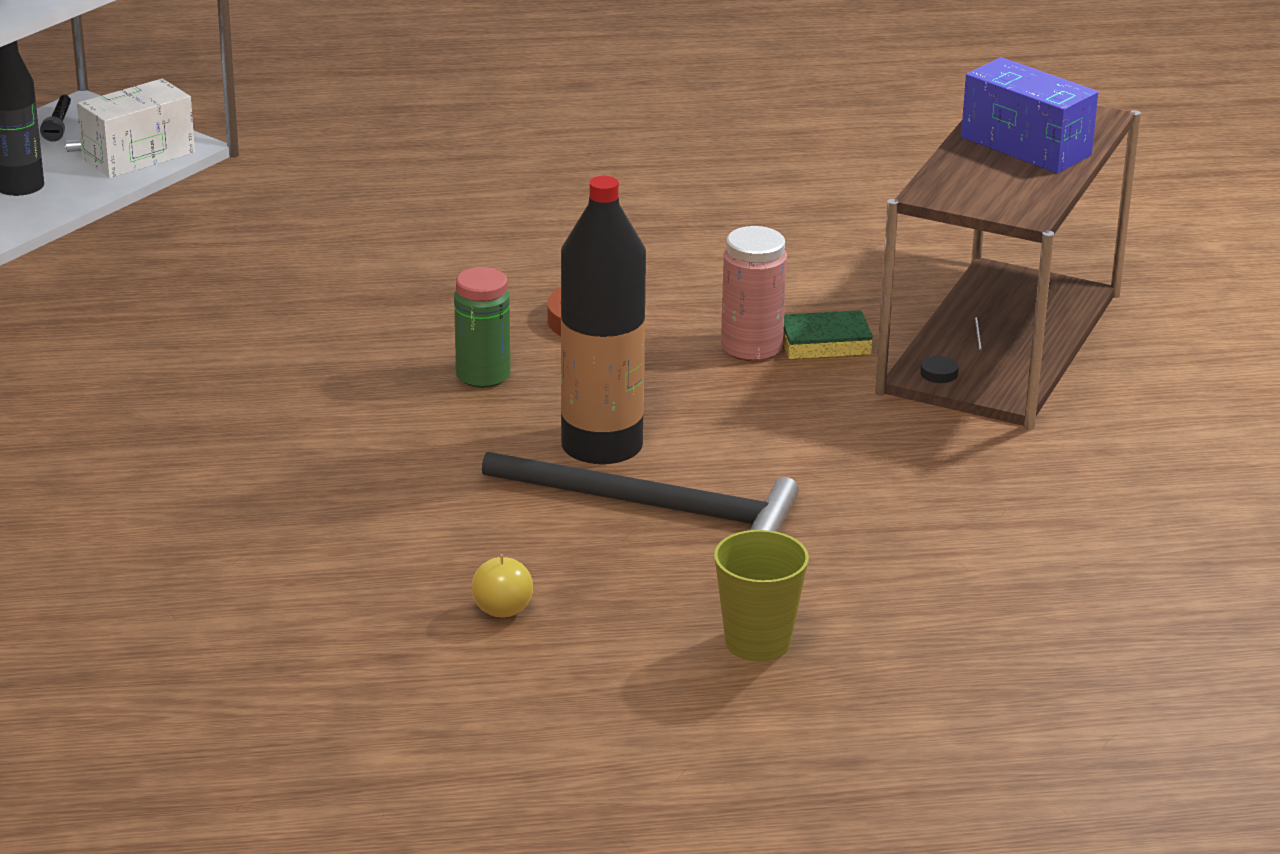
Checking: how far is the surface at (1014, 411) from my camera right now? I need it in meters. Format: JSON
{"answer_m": 3.08}
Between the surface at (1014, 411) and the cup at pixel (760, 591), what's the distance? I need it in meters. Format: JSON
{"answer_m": 0.56}
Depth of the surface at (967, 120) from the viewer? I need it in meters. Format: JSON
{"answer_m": 3.13}
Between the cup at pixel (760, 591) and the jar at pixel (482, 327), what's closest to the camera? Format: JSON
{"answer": "cup"}
